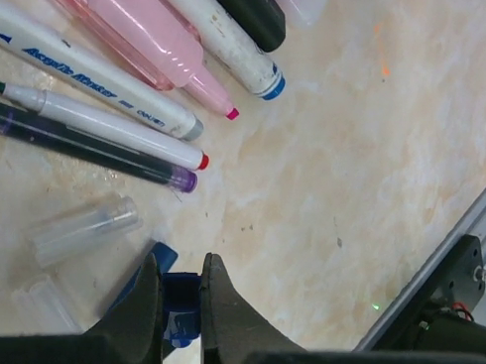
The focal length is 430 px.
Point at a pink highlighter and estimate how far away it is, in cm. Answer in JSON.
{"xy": [117, 5], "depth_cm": 14.0}
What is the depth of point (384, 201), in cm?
27.7
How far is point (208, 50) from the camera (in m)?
0.172
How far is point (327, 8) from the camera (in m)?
0.213
